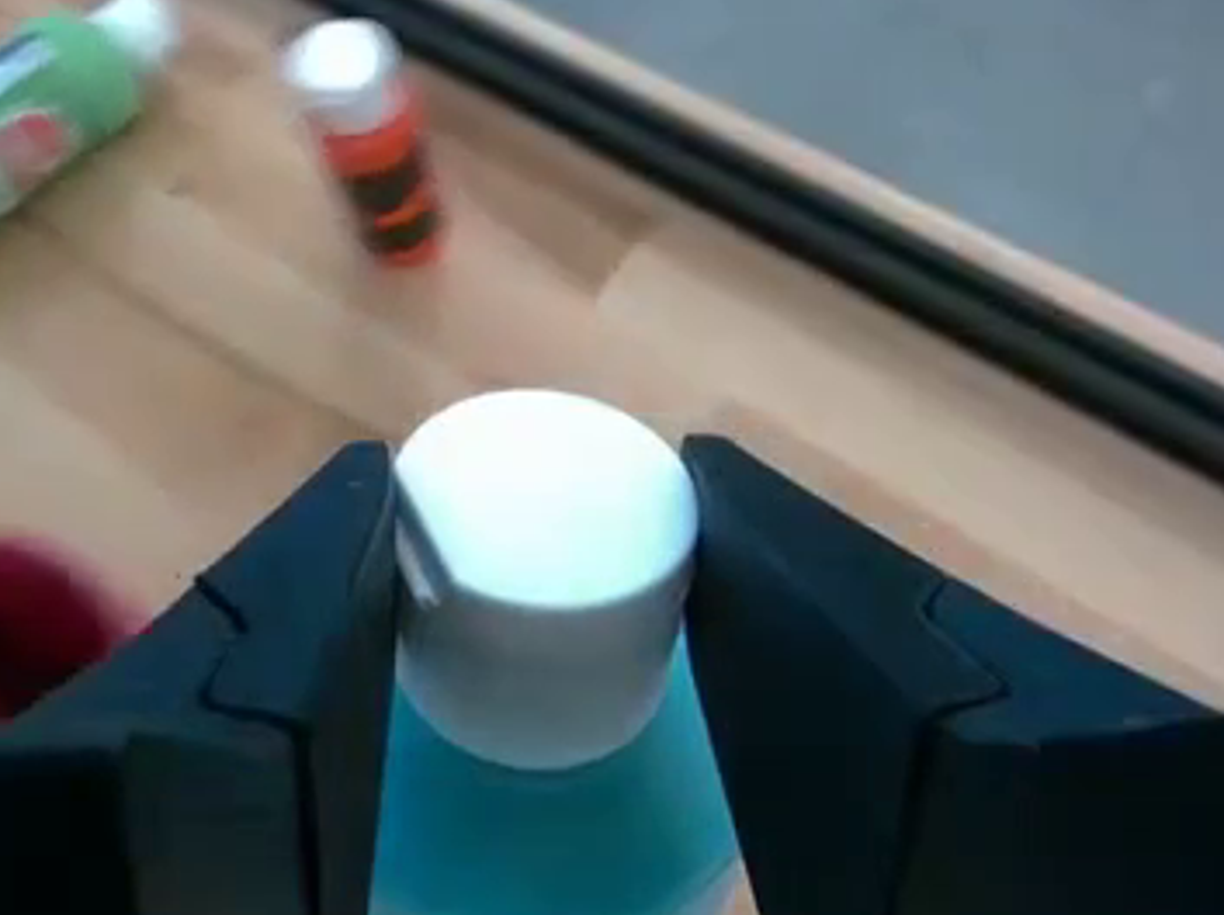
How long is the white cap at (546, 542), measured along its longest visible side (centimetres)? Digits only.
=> 3.3
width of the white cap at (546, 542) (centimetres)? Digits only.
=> 2.3
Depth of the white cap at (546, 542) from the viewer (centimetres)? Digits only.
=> 9.2
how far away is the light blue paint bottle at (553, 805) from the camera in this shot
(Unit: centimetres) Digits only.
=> 10.1
